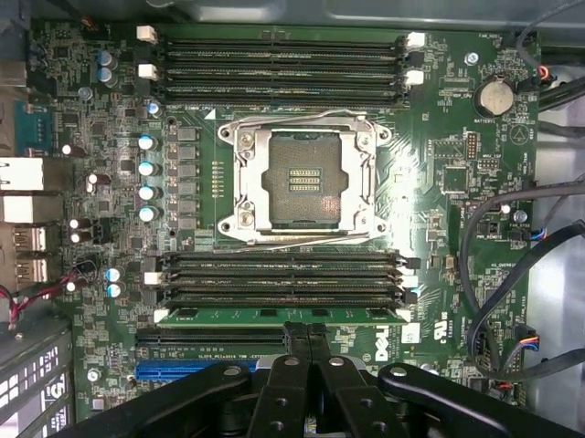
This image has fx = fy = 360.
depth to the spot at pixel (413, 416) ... 9.5 cm
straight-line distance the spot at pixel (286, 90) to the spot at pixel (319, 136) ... 3.3 cm
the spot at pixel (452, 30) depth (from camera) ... 21.5 cm
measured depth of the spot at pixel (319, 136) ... 21.4 cm
